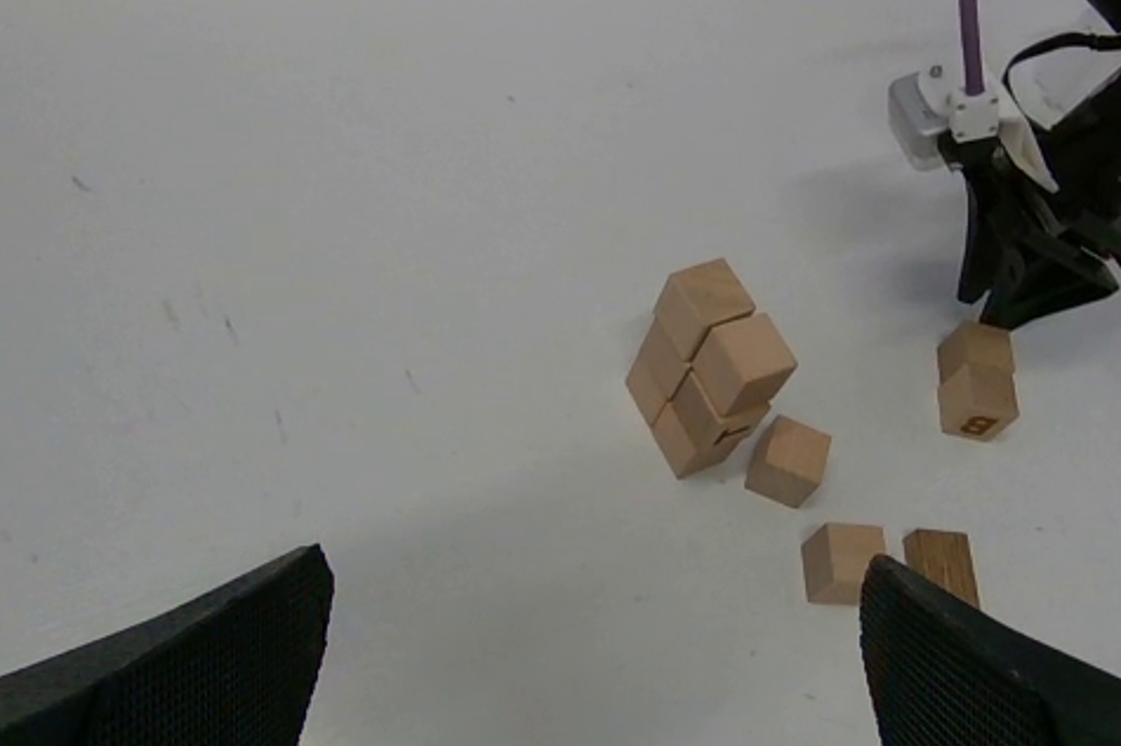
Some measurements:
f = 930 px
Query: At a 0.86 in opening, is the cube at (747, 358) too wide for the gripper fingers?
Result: Yes
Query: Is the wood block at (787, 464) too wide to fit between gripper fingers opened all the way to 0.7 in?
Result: Yes
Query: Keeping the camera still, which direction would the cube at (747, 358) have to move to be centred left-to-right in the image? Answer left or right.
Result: Left
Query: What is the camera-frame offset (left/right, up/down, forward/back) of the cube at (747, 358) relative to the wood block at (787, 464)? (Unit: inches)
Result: Left: 1.0 in / up: 1.8 in / back: 2.0 in
